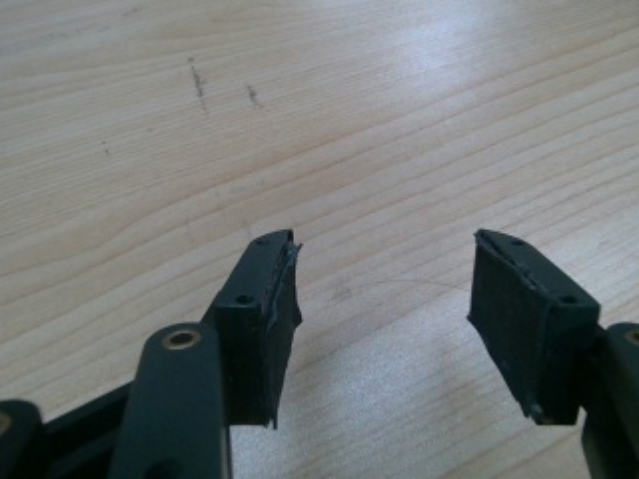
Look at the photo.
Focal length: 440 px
State how much farther from the camera the point at (102, 60) is than the point at (38, 274).
[a] 6.0 cm [b] 9.4 cm [c] 14.5 cm [d] 3.9 cm
Answer: [a]
Could you estimate how far the point at (388, 250) is from the camera?
[a] 14.3 cm [b] 9.4 cm
Answer: [a]
Find the distance between the point at (226, 160) and the camera.
[a] 35.9 cm [b] 17.1 cm
Answer: [b]
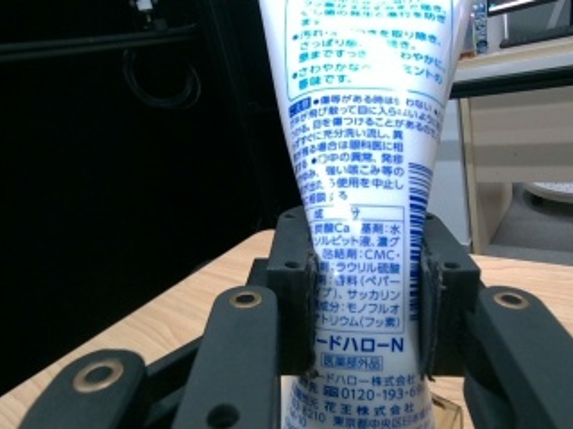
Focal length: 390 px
State how much farther from the camera the point at (446, 45) is than the point at (72, 385).
[a] 8.1 cm [b] 2.5 cm [c] 1.4 cm [d] 4.5 cm
Answer: [b]
Could you estimate how far the point at (375, 170) is from the camera?
[a] 8.1 cm [b] 5.5 cm
Answer: [a]
Find the distance between the point at (539, 311) and the camera.
[a] 6.2 cm [b] 9.9 cm [c] 3.9 cm
Answer: [a]
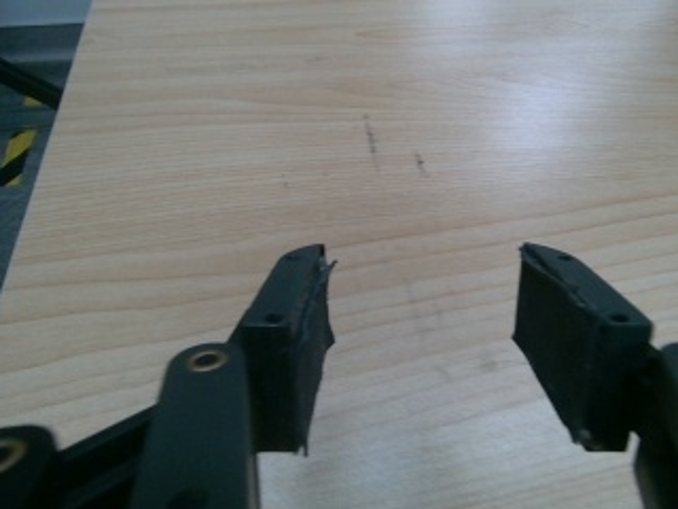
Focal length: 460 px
State how much farther from the camera the point at (526, 115) is than the point at (90, 223).
[a] 5.8 cm [b] 2.8 cm [c] 4.0 cm
Answer: [c]
Could you estimate how far the point at (456, 128) is from the camera?
[a] 23.2 cm [b] 46.2 cm
Answer: [a]
Find the distance between the point at (456, 401) and the camera.
[a] 9.8 cm [b] 6.5 cm [c] 4.2 cm [d] 14.9 cm
Answer: [d]
